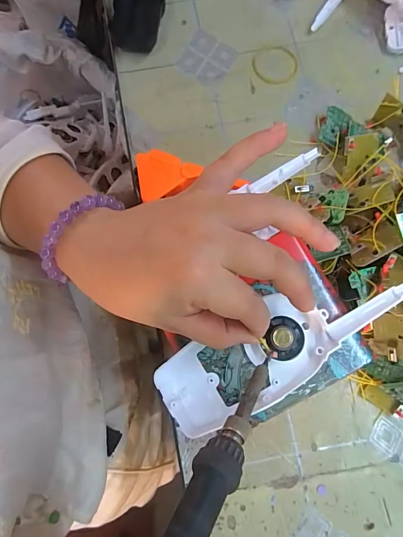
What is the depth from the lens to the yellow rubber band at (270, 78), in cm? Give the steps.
Edges: (251, 65), (298, 65)
Actual size across the line of sight: about 5.1 cm
Apparent size = 298 - 251 = 47 px
Focal length: about 350 px
Distance from the camera = focal length * actual size / apparent size = 350 * 5.1 / 47 = 38.0 cm
